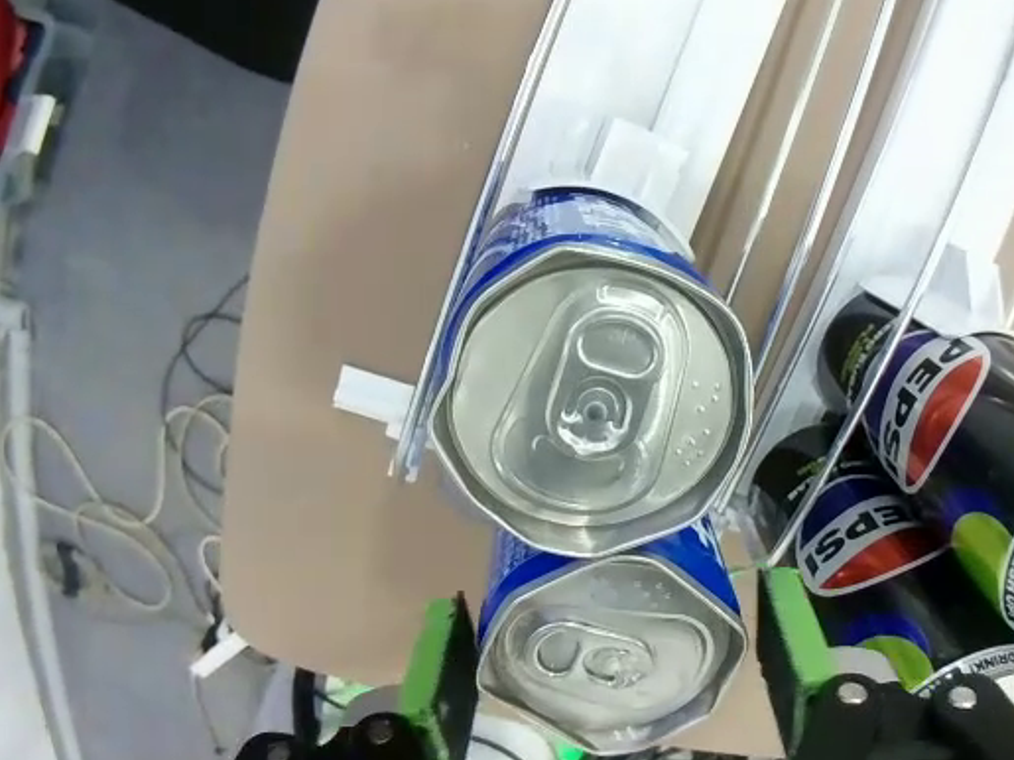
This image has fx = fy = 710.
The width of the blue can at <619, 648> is 4.9 cm.
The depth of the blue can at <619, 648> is 12.6 cm.
